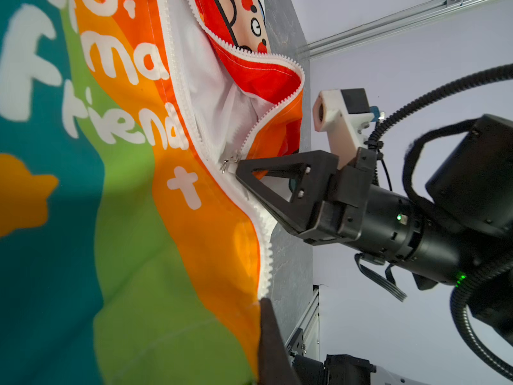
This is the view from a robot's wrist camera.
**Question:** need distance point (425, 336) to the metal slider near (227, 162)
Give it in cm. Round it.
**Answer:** 71 cm.

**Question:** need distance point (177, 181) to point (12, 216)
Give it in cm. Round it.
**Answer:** 8 cm.

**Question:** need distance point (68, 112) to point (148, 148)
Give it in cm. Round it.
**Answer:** 4 cm.

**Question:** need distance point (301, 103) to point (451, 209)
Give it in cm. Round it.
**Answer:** 15 cm.

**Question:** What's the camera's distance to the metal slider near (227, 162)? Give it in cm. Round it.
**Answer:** 20 cm.

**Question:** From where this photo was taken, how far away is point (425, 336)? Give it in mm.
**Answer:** 585 mm.

